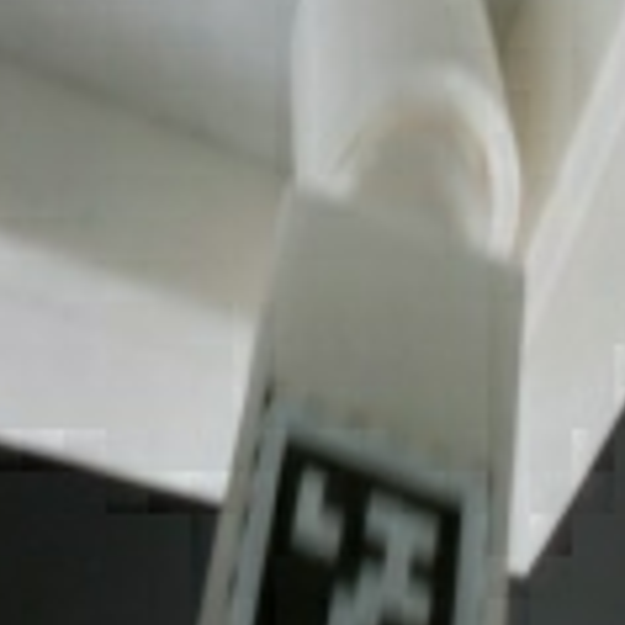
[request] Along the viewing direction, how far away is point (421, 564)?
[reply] About 9cm.
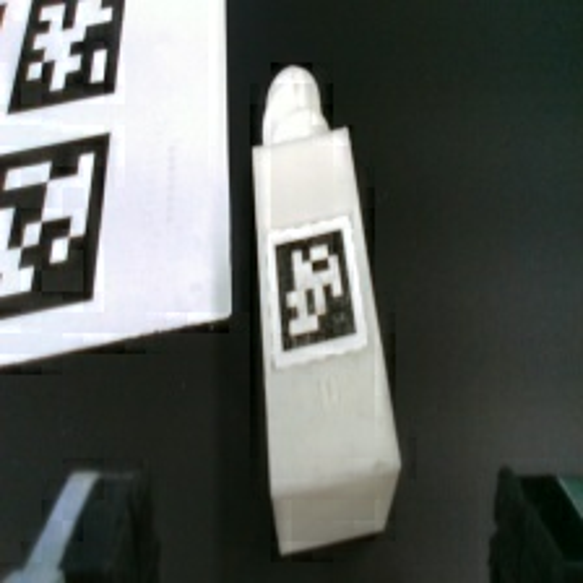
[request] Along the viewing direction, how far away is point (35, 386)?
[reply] About 14cm.
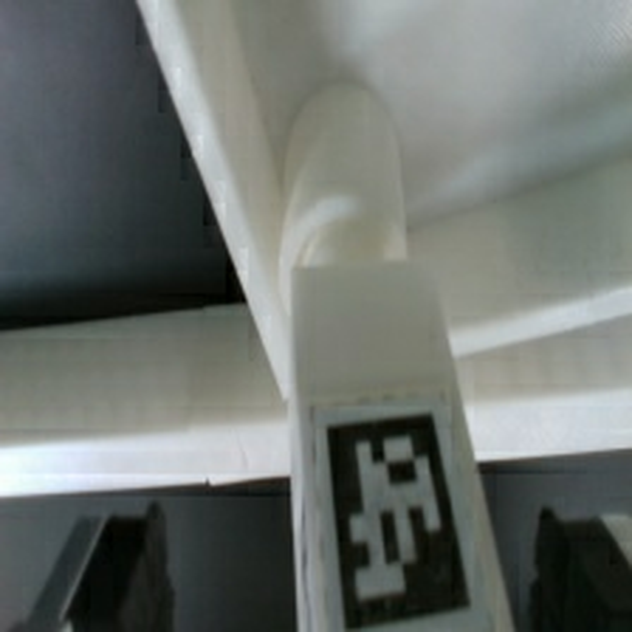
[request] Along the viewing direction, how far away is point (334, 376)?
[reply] About 9cm.
